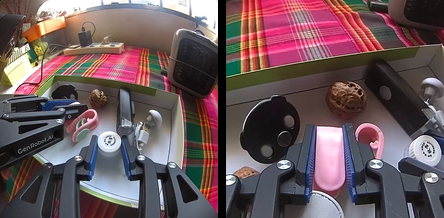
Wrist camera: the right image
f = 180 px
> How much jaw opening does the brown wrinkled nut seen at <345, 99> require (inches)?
That'd be about 1.2 in.
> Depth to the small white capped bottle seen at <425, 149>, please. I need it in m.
0.115 m.
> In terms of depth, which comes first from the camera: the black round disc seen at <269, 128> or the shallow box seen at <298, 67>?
The black round disc is nearer.
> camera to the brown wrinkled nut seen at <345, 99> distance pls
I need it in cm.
I'd say 12.9 cm.
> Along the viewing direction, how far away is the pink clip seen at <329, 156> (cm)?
It's roughly 10.3 cm from the lens.
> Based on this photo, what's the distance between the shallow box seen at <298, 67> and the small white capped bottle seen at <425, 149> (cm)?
Around 11.4 cm, point to point.
